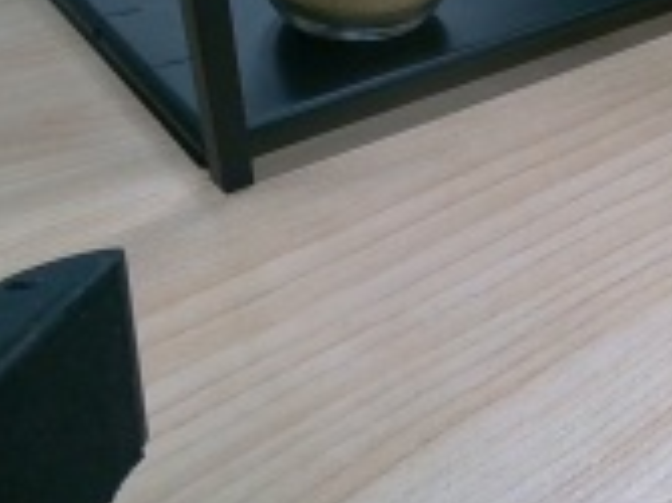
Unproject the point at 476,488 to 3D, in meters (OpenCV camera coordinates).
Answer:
(0.033, 0.056, 0.204)

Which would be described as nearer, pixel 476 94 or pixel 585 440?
pixel 585 440

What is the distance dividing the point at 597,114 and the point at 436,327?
0.128 metres

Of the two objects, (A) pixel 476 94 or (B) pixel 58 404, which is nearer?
(B) pixel 58 404

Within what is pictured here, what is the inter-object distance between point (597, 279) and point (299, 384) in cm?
9.3

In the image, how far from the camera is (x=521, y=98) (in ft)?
1.089

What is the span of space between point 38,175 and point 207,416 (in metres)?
0.127

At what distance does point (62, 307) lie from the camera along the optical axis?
0.271 ft

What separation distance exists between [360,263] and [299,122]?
65 millimetres

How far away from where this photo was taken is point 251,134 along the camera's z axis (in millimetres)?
296

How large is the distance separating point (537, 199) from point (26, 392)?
8.99 inches

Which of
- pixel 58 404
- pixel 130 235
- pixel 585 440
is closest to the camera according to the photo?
pixel 58 404

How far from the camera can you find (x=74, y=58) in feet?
1.223

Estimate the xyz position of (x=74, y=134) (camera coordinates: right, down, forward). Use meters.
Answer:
(-0.093, -0.042, 0.330)

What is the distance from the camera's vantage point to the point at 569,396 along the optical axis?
8.72 inches

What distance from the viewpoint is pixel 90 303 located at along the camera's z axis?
0.087m

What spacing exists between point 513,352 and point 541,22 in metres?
0.166

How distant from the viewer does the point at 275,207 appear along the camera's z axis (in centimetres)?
29.0

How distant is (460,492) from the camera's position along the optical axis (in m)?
0.204

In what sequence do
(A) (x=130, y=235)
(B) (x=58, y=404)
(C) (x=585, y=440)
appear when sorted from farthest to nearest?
1. (A) (x=130, y=235)
2. (C) (x=585, y=440)
3. (B) (x=58, y=404)

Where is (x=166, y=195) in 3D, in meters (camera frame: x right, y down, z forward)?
(-0.054, -0.019, 0.299)

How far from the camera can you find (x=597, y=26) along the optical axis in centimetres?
35.8

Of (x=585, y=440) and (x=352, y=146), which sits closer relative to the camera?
(x=585, y=440)
